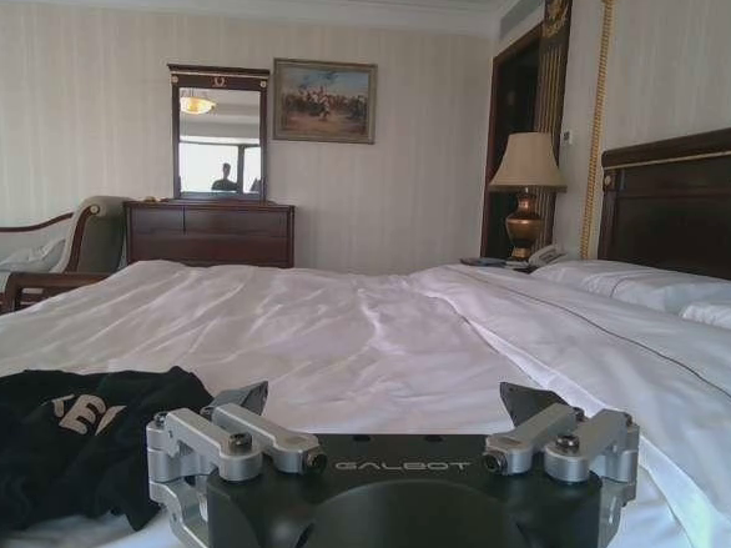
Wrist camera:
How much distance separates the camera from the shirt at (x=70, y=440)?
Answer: about 0.49 meters
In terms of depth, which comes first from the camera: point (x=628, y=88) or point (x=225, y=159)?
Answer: point (x=628, y=88)
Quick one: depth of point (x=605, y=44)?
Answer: about 2.40 meters
